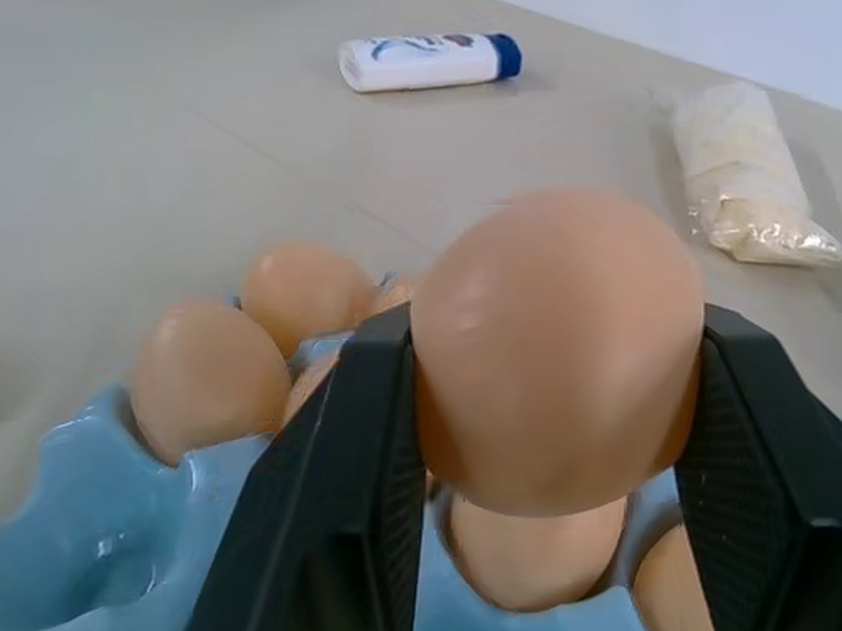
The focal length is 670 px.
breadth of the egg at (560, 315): 1.3 inches
